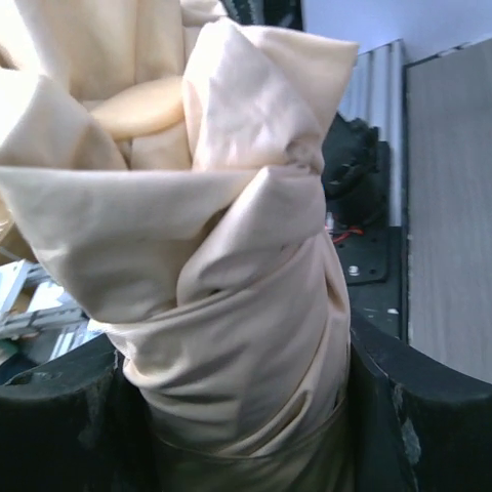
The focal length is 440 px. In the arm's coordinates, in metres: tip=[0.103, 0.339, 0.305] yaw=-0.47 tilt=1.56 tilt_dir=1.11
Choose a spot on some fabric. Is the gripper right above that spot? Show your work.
Fabric: pixel (170, 219)
Spot straight below the gripper: (454, 470)
Offset right in the picture ≈ 0.035 m, ignoring height (the point only appears left of the landing spot because of the viewpoint)
Offset up in the picture ≈ -0.040 m, ignoring height (the point only appears above the landing spot because of the viewpoint)
Picture right, in the arm's axes = (cos(yaw), sin(yaw)) = (cos(-0.47), sin(-0.47)) = (0.892, -0.453)
Picture up, in the arm's axes = (-sin(yaw), cos(yaw)) = (0.453, 0.892)
Move = offset right × picture right + offset up × picture up = 0.035 × (0.892, -0.453) + (-0.040) × (0.453, 0.892) = (0.013, -0.052) m
Target = tip + move = (0.103, 0.339) + (0.013, -0.052) = (0.116, 0.287) m
Length of the move = √(0.013² + (-0.052)²) = 0.054 m
Lined up (within 0.02 m)? 0.054 ≥ 0.02, so no
